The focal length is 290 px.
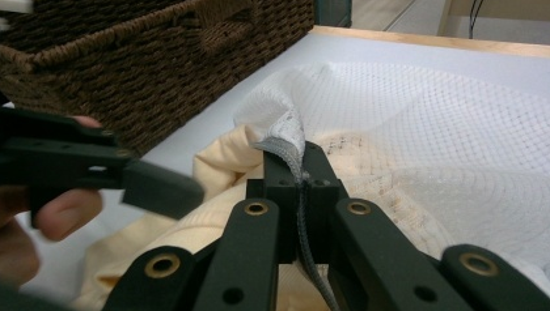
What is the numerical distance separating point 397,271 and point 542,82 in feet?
1.11

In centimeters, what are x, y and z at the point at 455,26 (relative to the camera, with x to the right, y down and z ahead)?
(76.6, -54.9, 120.4)

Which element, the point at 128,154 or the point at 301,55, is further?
the point at 301,55

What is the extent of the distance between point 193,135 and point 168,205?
0.574ft

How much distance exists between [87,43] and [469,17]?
1.41m

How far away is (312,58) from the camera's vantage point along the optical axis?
392 millimetres

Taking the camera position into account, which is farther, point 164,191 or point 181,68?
point 181,68

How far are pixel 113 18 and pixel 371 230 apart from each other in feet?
1.74

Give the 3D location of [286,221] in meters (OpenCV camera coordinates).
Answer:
(0.003, 0.019, 0.083)

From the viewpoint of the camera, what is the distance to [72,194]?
0.12 metres

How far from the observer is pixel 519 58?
12.49 inches

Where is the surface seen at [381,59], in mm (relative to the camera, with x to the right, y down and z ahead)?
(136, -123, 363)

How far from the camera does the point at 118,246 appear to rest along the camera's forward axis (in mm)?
212

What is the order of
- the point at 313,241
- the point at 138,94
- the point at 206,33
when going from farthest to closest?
the point at 206,33
the point at 138,94
the point at 313,241

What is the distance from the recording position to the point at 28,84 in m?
0.23

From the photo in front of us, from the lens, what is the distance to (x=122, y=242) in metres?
0.21

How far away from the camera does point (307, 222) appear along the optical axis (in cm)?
8.3

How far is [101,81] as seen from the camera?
9.23 inches

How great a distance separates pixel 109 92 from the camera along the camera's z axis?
0.798 feet

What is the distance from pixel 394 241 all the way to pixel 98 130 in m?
0.15

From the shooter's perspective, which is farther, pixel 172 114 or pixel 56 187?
pixel 172 114

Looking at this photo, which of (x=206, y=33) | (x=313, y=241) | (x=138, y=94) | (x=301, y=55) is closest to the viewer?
(x=313, y=241)

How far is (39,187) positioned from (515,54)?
45.5 cm
